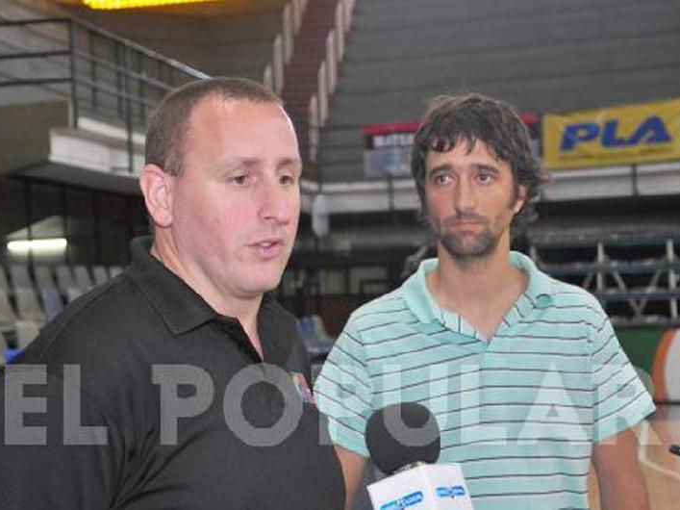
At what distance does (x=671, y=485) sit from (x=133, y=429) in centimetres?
596

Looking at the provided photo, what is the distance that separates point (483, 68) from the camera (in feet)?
56.0

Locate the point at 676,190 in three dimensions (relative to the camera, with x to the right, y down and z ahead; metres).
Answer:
(4.41, -0.85, 12.50)

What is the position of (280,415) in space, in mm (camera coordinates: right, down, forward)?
(-92, 248, 1472)

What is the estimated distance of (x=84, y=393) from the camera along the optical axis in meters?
1.21

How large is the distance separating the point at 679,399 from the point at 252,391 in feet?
32.9

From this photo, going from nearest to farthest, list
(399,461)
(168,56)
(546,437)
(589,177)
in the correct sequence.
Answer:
(399,461)
(546,437)
(589,177)
(168,56)

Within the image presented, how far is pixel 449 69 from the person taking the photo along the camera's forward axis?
56.6ft

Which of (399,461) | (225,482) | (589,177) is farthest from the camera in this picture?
(589,177)

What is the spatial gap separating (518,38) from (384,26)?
8.92 ft

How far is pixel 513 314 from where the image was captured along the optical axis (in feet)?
6.61

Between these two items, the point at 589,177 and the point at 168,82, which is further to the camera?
the point at 168,82

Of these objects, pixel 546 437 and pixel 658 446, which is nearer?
pixel 546 437

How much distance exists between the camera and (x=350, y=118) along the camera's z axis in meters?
17.3

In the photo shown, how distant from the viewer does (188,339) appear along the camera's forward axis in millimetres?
1395

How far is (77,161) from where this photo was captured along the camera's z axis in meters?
9.87

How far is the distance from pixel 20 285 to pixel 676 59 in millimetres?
11256

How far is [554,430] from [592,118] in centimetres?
1113

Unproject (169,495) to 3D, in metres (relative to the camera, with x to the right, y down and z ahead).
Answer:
(-0.23, 0.32, 1.27)

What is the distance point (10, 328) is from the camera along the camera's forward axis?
9.42 metres

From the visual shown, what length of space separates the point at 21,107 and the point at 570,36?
432 inches

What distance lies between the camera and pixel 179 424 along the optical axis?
51.2 inches

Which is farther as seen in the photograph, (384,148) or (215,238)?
(384,148)
